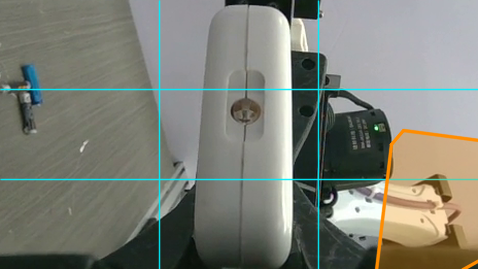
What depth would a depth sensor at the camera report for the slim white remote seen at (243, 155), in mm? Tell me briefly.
Maybe 86 millimetres.
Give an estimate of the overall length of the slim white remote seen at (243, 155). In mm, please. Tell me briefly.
It comes to about 55 millimetres.
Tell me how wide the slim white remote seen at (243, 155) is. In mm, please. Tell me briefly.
Around 18 millimetres, I'd say.
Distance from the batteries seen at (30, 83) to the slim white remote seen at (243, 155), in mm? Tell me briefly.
About 448 millimetres, straight-line.
